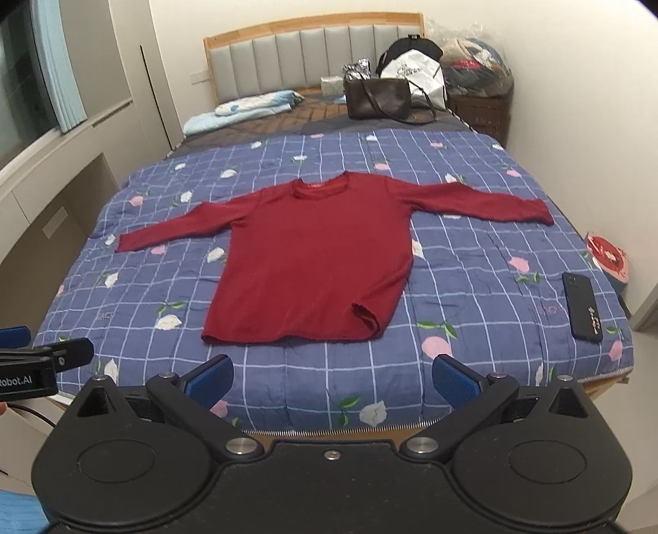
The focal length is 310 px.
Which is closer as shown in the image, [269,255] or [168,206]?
[269,255]

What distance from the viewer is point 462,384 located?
0.100 metres

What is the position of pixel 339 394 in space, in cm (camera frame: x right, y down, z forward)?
(1.1, 16.4, 43.3)

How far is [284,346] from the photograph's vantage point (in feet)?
1.604

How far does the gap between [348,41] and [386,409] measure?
2080 millimetres

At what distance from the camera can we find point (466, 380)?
9.7cm

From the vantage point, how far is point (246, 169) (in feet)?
3.076

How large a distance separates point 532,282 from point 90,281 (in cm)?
107.9

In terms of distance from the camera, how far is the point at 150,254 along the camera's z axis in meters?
0.712

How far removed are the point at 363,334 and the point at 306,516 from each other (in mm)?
446

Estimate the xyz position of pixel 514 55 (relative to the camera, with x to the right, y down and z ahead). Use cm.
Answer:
(127.7, -160.2, 141.1)

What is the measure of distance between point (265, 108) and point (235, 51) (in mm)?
669

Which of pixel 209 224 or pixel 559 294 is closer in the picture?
pixel 559 294

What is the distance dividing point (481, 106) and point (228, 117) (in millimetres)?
1665

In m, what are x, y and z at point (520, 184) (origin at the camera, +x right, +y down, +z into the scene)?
(0.551, -0.291, 0.743)

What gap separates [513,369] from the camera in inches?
16.44

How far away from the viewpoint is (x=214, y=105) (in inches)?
79.92

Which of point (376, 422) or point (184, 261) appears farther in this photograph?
point (184, 261)

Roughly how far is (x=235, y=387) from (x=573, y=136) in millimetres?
1929

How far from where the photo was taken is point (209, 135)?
1395mm

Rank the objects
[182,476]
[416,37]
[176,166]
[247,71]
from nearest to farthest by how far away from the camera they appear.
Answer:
1. [182,476]
2. [176,166]
3. [416,37]
4. [247,71]

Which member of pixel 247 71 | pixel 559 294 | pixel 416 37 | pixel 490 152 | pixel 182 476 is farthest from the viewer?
pixel 247 71

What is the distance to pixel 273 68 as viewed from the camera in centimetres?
165.5
